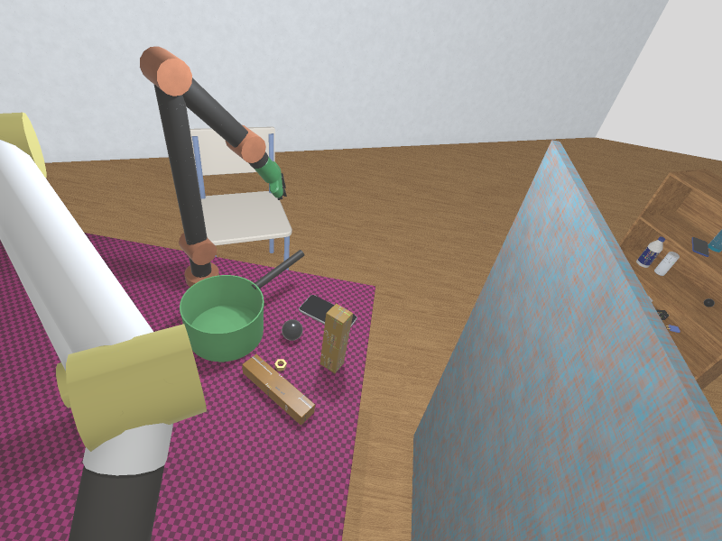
The range from the camera to the pot located at (226, 314) is 1161 mm.
The camera is separated from the ball located at (291, 329) by 1095 mm.
Seen from the camera, the box located at (336, 337) lies at a depth of 984 mm.
In this image, the depth of point (458, 272) is roughly 2868 mm.
Looking through the camera, point (218, 212) is about 2239 mm away.
From the lens, point (259, 387) is about 1009 mm away.
Point (311, 339) lies at roughly 1142 mm from the camera.
From the camera's viewpoint, the farther of point (578, 528) and point (285, 247) is point (285, 247).
